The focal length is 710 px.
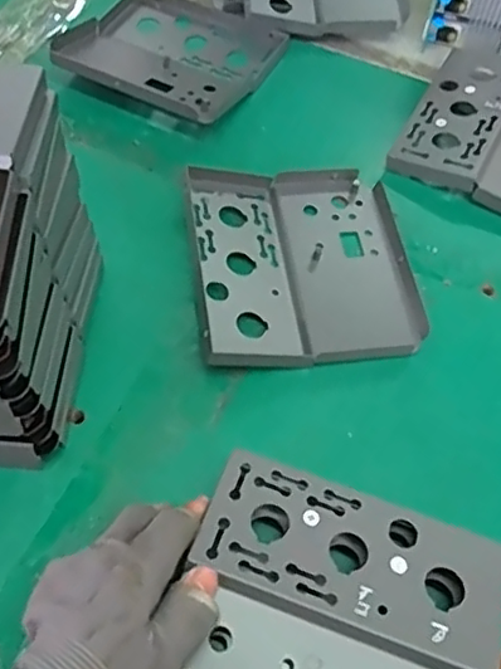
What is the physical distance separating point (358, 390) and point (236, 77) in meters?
0.307

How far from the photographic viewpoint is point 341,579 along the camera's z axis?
0.362 metres

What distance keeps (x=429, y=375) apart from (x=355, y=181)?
0.537ft

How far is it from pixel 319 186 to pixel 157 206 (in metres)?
0.123

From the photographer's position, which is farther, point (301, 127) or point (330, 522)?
point (301, 127)

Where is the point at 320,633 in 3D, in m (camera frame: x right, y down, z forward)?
(0.034, 0.143, 0.352)

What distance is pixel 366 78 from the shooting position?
613 mm

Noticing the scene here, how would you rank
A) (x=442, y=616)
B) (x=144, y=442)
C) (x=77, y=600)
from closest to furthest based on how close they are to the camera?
(x=77, y=600) < (x=442, y=616) < (x=144, y=442)

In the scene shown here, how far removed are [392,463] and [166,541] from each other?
15.5 cm

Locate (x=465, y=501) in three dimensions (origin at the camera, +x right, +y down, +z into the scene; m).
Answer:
(0.128, 0.099, 0.431)

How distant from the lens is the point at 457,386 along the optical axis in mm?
461

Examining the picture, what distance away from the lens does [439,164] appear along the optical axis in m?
0.538

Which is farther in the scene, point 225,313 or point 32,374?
point 225,313

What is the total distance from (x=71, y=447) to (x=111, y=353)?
65 millimetres

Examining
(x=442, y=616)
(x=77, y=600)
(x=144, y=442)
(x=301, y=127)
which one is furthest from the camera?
(x=301, y=127)

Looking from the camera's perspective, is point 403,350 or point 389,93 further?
point 389,93

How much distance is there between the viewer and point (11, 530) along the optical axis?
408 mm

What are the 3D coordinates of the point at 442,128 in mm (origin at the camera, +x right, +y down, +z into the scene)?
(152, -163, 555)

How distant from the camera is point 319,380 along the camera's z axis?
45.4 cm

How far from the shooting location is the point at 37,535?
15.91 inches

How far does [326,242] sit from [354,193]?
5.3 cm

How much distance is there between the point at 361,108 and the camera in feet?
1.957

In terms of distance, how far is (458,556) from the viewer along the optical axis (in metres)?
0.375
